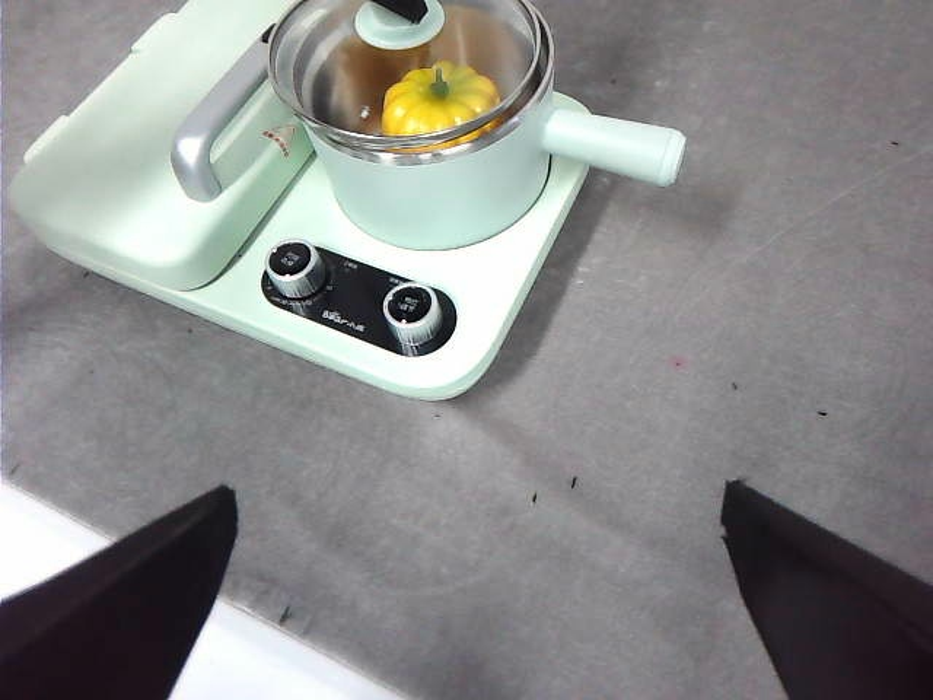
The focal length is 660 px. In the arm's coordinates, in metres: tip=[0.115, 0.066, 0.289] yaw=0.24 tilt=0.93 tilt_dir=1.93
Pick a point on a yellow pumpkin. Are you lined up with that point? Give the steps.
Yellow pumpkin: at (435, 98)
Spot straight below the gripper: (550, 668)
Gap right in the picture ≈ -0.053 m
Gap up in the picture ≈ 0.317 m
Picture right, in the arm's axes = (cos(yaw), sin(yaw)) = (cos(0.24), sin(0.24)) = (0.971, 0.238)
Picture up, in the arm's axes = (-sin(yaw), cos(yaw)) = (-0.238, 0.971)
Move = gap right × picture right + gap up × picture up = -0.053 × (0.971, 0.238) + 0.317 × (-0.238, 0.971) = (-0.127, 0.295) m
New position = tip + move = (0.115, 0.066) + (-0.127, 0.295) = (-0.012, 0.361) m
Distance to move = √((-0.127)² + 0.295²) = 0.321 m
Lined up (within 0.02 m)? 0.321 ≥ 0.02, so no
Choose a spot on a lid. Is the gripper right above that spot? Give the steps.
Lid: at (381, 79)
Spot straight below the gripper: (550, 668)
Gap right in the picture ≈ -0.094 m
Gap up in the picture ≈ 0.349 m
Picture right, in the arm's axes = (cos(yaw), sin(yaw)) = (cos(0.24), sin(0.24)) = (0.971, 0.238)
Picture up, in the arm's axes = (-sin(yaw), cos(yaw)) = (-0.238, 0.971)
Move = gap right × picture right + gap up × picture up = -0.094 × (0.971, 0.238) + 0.349 × (-0.238, 0.971) = (-0.174, 0.317) m
New position = tip + move = (0.115, 0.066) + (-0.174, 0.317) = (-0.059, 0.383) m
Distance to move = √((-0.174)² + 0.317²) = 0.362 m
Lined up (within 0.02 m)? 0.362 ≥ 0.02, so no
